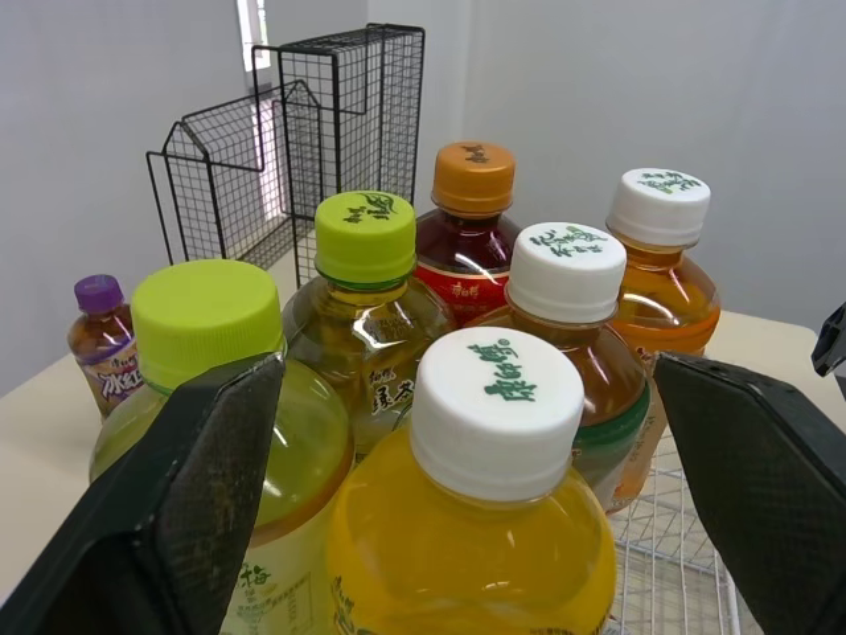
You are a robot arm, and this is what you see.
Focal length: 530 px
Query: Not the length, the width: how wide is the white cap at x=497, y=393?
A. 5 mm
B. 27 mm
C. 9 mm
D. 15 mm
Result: B
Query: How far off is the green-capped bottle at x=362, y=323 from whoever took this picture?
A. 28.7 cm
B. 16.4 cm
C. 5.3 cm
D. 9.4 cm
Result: B
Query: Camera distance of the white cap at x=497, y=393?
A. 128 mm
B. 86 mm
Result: B
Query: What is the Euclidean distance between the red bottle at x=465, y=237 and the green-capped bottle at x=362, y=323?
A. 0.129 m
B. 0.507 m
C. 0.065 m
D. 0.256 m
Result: C
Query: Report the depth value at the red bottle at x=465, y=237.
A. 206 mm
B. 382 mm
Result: A
